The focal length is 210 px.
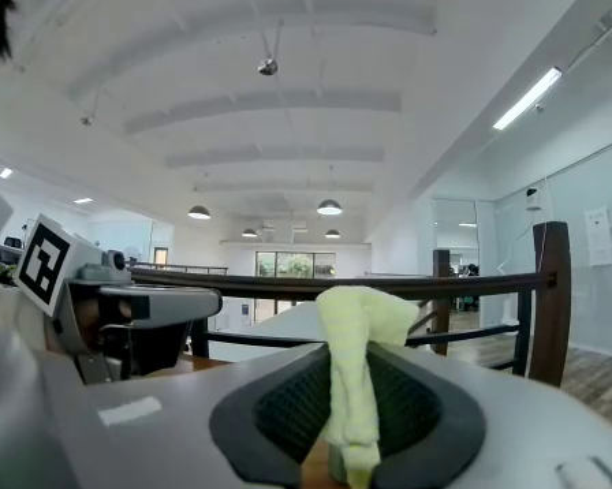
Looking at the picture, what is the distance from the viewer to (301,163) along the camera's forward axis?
16.185ft

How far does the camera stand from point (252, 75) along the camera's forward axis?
2811mm

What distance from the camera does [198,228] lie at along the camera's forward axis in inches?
279.29

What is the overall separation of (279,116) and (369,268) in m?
4.817

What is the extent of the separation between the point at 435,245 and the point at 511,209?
1.654 m

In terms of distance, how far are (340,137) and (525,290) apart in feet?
13.879

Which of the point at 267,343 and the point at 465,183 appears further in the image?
the point at 465,183

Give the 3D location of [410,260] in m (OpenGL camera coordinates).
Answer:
(1.855, -0.291, -3.397)

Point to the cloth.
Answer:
(354, 340)

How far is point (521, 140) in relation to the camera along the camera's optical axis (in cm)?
203.9

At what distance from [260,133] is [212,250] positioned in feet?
13.885

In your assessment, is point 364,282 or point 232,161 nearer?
point 364,282

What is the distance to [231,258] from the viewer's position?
265.41 inches

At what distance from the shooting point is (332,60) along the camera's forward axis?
2.363 m

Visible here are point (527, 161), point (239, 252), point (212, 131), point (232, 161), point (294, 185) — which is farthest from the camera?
point (239, 252)

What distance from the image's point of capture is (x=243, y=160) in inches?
192.86

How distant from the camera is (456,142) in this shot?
145.6 cm

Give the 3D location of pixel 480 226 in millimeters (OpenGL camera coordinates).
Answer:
(3280, 353, -3084)
